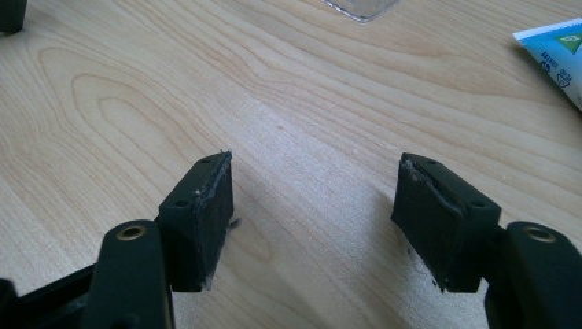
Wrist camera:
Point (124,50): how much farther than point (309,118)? 2.1 cm
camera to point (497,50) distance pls 14.8 cm
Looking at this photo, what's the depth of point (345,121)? 12.6 cm
